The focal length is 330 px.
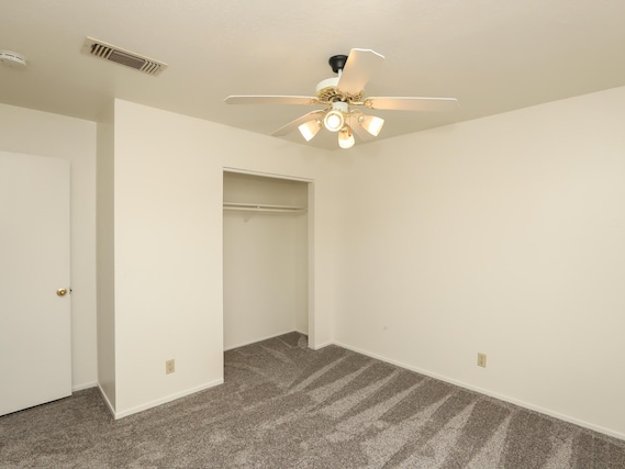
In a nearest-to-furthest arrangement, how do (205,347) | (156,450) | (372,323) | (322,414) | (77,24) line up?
(77,24)
(156,450)
(322,414)
(205,347)
(372,323)

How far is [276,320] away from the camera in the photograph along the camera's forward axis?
462cm

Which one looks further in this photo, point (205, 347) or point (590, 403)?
point (205, 347)

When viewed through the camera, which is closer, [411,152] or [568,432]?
[568,432]

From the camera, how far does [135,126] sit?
2681 mm

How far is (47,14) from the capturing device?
158 centimetres

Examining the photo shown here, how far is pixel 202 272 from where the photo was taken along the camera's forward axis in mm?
3091

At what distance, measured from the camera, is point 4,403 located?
105 inches

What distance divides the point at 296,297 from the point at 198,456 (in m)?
2.78

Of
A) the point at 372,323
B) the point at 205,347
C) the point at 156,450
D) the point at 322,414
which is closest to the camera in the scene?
the point at 156,450

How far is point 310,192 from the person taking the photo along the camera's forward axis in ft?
13.4

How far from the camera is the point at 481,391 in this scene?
116 inches

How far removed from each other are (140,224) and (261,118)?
4.47 ft

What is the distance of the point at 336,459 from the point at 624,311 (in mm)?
2226

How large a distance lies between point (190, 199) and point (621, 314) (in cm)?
345

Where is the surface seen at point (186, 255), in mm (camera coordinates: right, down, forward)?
(-1120, 186, 2981)

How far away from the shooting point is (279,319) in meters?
4.66

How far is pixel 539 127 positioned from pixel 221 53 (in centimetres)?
244

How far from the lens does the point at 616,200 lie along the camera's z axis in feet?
7.51

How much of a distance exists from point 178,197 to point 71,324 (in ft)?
4.97

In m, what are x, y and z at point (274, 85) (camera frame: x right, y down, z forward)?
(-0.26, -1.02, 2.26)

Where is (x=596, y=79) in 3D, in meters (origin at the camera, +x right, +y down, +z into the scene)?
(1.90, -1.03, 2.15)

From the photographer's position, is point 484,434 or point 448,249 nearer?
point 484,434
